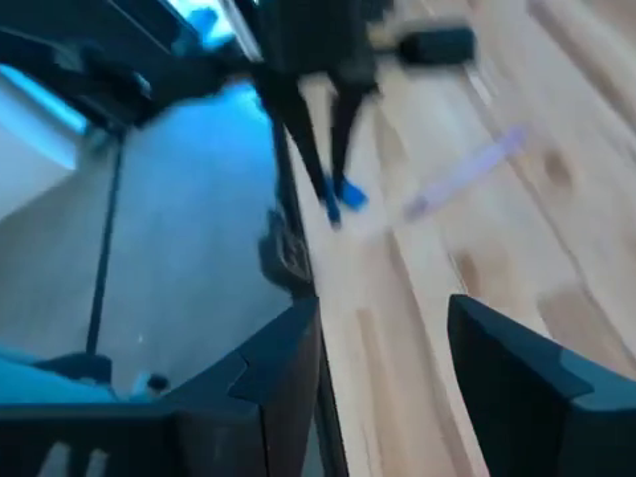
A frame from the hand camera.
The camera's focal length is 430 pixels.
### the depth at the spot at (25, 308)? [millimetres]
2455 millimetres.

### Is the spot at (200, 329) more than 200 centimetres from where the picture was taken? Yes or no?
No.

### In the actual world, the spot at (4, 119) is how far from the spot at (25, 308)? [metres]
1.142 metres.

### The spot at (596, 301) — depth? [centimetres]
29.8 centimetres.

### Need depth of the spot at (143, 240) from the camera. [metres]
2.175 metres.

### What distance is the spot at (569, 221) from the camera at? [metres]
0.333 metres.

